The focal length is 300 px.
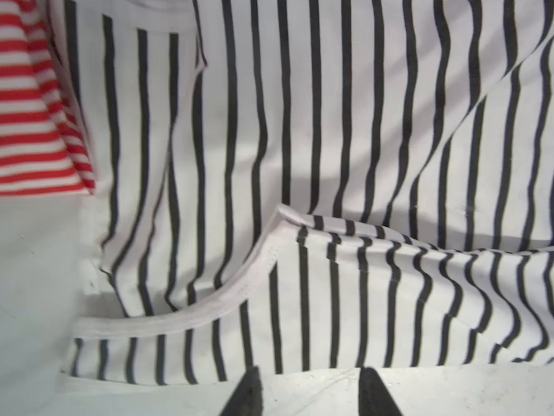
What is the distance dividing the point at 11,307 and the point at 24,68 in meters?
0.153

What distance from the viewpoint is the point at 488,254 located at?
0.180m

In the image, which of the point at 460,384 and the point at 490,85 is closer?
the point at 490,85

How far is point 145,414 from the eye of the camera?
0.222 meters

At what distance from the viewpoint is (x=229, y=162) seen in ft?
0.631

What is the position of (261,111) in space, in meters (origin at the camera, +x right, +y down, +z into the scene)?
(-0.008, -0.055, 0.186)

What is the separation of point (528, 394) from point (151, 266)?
282mm

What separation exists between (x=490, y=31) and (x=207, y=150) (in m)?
0.185

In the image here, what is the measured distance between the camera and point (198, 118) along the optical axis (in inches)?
7.52

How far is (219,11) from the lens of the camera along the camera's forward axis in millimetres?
182

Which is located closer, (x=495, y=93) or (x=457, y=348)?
(x=495, y=93)

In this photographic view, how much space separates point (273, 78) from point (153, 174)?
0.093 m

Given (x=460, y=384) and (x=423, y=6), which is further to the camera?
(x=460, y=384)

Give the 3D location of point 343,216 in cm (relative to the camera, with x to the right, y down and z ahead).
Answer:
(4.4, 0.5, 18.9)

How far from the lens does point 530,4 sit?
6.33 inches

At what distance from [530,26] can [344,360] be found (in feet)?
0.762

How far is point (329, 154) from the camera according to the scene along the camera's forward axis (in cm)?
18.5

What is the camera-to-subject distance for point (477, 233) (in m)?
0.181

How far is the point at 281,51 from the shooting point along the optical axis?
18.1 centimetres

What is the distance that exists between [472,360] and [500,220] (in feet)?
0.314

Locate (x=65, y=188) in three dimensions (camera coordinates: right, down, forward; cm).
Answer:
(-11.4, -1.0, 17.9)
